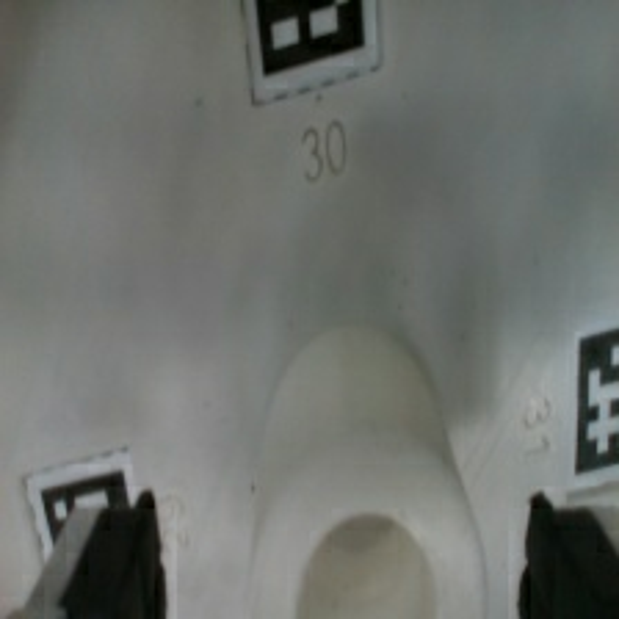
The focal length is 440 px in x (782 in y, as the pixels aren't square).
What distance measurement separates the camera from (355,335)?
96mm

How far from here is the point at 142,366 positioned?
3.90 inches

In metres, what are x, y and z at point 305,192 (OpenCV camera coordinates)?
(-0.002, -0.014, 0.093)

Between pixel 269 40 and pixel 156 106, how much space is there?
2.4cm

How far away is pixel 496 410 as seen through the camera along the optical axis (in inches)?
4.06

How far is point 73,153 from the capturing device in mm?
90

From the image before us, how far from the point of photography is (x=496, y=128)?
0.300ft

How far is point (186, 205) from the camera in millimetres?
93

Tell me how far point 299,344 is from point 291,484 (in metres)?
0.026

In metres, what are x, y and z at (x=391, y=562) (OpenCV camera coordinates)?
(0.018, 0.035, 0.104)

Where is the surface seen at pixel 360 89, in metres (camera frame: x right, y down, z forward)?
(0.010, -0.025, 0.089)

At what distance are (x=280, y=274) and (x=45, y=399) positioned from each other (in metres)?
0.056

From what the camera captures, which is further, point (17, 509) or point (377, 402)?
point (17, 509)

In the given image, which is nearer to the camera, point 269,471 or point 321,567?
point 269,471

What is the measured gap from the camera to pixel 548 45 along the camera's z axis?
0.089 metres

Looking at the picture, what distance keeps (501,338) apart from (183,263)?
72 mm

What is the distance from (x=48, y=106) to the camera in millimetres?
88

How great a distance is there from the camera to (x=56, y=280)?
95 mm

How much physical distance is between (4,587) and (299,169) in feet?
0.313

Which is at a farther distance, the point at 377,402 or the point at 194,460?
the point at 194,460
